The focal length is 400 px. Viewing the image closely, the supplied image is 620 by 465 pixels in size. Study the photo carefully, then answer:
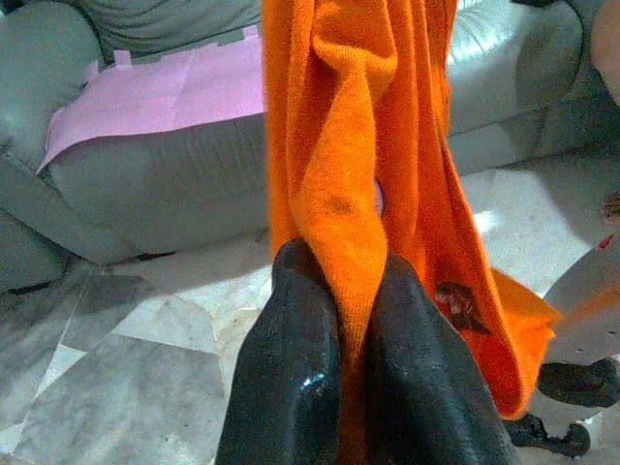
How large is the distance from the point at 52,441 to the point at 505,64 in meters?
1.23

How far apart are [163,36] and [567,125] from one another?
105.8cm

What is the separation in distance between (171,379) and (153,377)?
48 mm

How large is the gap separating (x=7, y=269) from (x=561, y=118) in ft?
4.61

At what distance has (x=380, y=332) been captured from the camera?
63 millimetres

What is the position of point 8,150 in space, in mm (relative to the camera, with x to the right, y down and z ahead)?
(-571, -147, 732)

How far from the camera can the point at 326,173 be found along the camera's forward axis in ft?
0.23

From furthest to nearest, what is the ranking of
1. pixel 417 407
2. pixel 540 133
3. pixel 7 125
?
pixel 540 133
pixel 7 125
pixel 417 407

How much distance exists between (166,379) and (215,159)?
0.50 metres

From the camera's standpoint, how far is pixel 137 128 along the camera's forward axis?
73.5 cm

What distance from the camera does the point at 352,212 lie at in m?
0.07

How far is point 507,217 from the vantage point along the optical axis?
38.13 inches

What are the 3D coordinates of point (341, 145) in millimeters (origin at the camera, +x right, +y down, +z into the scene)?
(5, -16, 73)

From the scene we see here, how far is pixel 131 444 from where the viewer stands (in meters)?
0.80

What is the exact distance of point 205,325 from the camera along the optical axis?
927mm

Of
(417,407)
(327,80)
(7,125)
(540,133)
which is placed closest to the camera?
(417,407)

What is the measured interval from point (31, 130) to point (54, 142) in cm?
5.2

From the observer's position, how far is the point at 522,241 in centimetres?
92.0

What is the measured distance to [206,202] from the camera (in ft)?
2.88

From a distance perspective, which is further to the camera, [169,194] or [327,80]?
[169,194]

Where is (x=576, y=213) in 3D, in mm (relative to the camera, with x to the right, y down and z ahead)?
(627, -38, 933)

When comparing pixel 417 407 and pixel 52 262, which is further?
pixel 52 262

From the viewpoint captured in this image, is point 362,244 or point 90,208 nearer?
point 362,244
